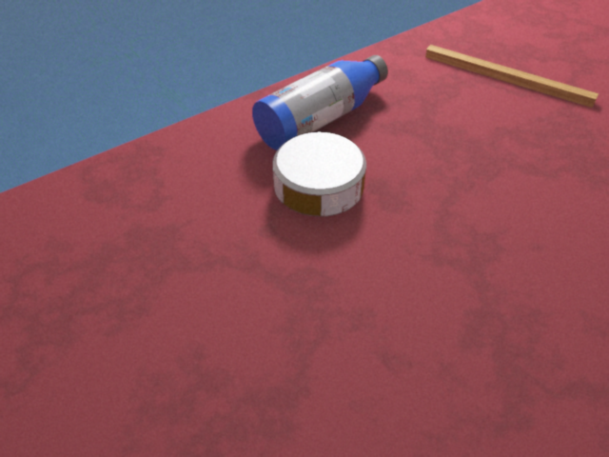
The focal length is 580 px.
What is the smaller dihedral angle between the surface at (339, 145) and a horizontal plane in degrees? 0
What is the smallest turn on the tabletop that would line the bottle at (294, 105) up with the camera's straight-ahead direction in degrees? 48
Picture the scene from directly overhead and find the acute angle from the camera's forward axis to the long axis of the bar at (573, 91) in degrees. 57
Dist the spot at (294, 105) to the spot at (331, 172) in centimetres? 9
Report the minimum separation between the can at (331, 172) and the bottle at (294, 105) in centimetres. 1
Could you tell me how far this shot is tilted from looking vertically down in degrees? 43
